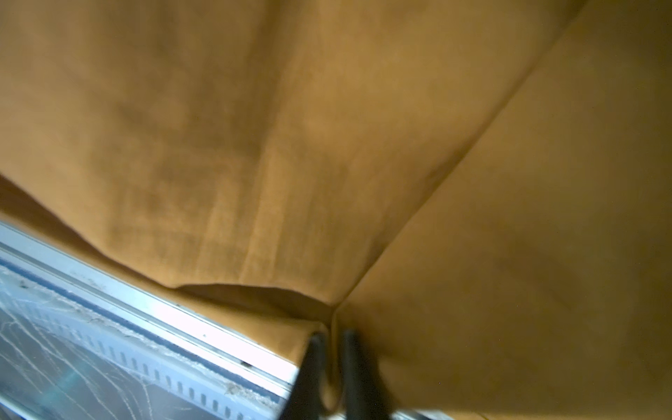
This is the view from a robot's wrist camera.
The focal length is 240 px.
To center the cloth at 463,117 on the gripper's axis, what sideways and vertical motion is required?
Lining the jaws up with the cloth at 463,117 requires a translation of 3.9 centimeters right and 7.9 centimeters up.

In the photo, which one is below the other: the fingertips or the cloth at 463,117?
In the photo, the fingertips are below the cloth at 463,117.

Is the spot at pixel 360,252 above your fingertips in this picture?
Yes.

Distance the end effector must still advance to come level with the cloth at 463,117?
In the gripper's forward direction, the gap from the tips to the cloth at 463,117 measures 1.2 centimeters.

